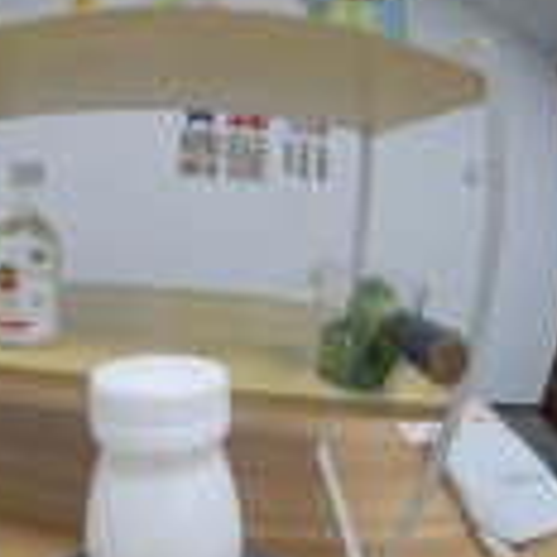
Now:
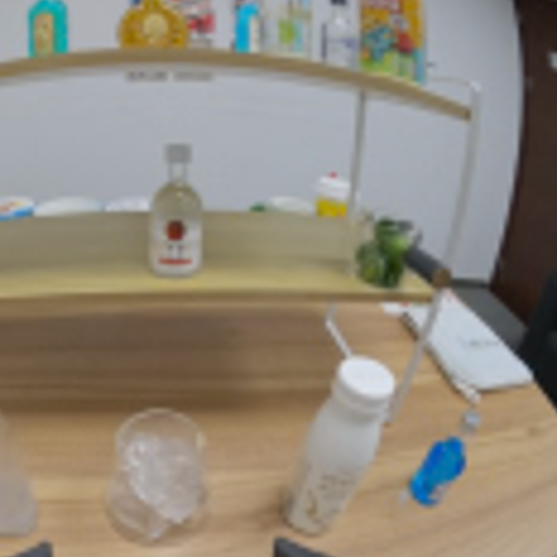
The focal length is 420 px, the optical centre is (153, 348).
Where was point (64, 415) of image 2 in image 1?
out of view
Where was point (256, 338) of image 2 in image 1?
hidden
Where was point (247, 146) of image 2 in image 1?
[296, 257]
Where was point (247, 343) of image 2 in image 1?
hidden
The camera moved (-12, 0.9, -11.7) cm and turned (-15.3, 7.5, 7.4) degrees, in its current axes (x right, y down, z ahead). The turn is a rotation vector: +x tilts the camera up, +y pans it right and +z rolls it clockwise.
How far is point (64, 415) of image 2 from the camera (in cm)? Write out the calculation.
In image 1: out of view, so can't triangulate
Depth ≈ 42.2 cm
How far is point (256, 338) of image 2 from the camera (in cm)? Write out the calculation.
In image 1: hidden, so can't triangulate
Depth ≈ 53.2 cm
